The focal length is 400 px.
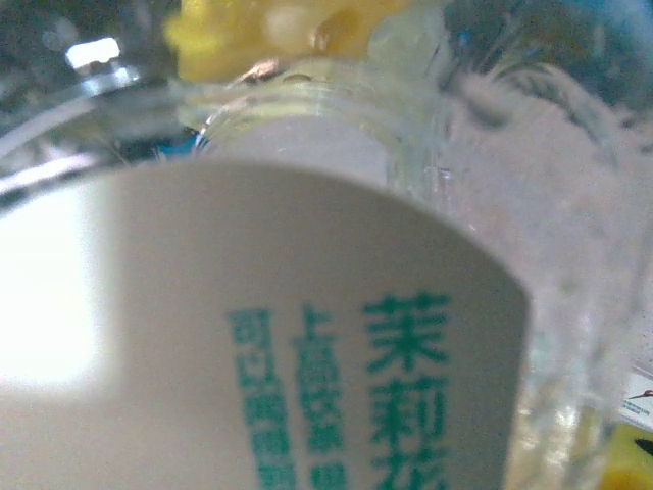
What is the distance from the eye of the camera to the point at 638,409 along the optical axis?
24.7 centimetres
